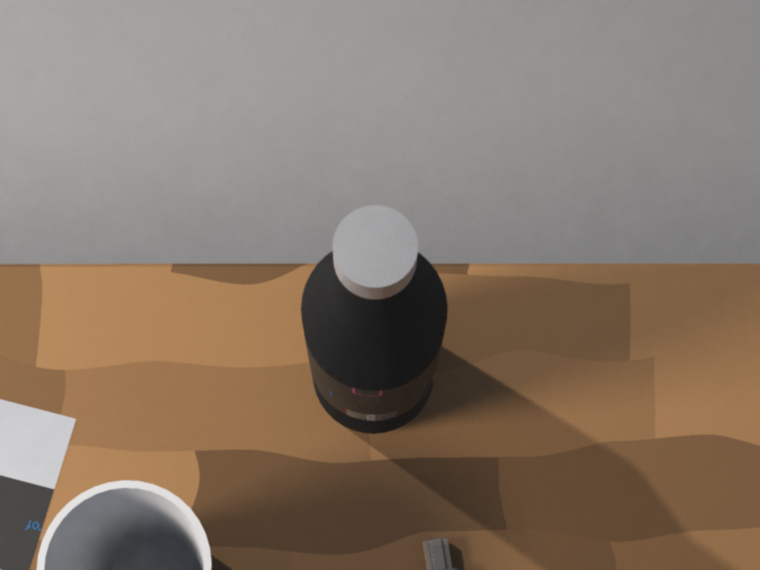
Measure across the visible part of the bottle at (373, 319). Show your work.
Physical size ~ 5.8 cm
Edges: (302, 304), (443, 334)
Size in pixels = sqrt((443 - 302)**2 + (334 - 304)**2) = 144 px
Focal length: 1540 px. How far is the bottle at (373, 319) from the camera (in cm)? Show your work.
Depth = focal length * physical size / size in pixels = 1540 * 5.8 / 144 = 62.0 cm
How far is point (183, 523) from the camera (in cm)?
67.6
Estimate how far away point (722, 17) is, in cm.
154.5
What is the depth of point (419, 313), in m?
0.600
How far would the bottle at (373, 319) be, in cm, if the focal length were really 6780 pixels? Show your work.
Depth = focal length * physical size / size in pixels = 6780 * 5.8 / 144 = 273.1 cm
